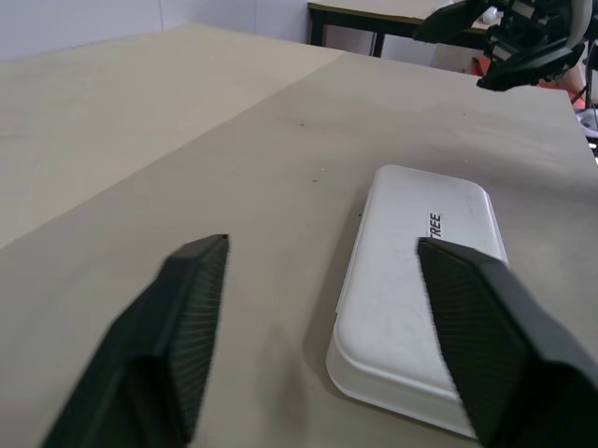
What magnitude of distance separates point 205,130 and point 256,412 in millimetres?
329

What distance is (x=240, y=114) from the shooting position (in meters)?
0.460

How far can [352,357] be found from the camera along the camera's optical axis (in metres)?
0.157

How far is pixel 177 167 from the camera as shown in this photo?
0.341 metres

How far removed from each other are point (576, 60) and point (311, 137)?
0.242 m

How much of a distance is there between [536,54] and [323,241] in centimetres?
22.0

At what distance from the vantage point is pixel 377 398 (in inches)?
6.17

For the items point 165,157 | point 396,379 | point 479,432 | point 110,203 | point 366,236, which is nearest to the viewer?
point 479,432

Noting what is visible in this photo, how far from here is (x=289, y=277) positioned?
223 millimetres

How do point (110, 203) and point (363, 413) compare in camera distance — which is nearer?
point (363, 413)

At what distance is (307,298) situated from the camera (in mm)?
212

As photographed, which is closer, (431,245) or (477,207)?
(431,245)

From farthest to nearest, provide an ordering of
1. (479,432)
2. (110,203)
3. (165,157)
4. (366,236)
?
(165,157) → (110,203) → (366,236) → (479,432)

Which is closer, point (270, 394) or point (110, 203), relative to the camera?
point (270, 394)

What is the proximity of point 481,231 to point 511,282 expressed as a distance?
198mm

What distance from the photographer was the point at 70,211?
27.9cm

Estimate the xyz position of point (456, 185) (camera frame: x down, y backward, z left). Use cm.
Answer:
(-3.2, -29.3, -12.6)

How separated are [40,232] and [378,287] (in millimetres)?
233

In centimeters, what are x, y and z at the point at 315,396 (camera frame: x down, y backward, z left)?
(7.8, -16.7, -0.8)

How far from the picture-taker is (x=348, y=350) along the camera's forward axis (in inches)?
6.22

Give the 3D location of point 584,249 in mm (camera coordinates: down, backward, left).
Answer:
(19, -287, -226)

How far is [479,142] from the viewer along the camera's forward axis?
445 mm
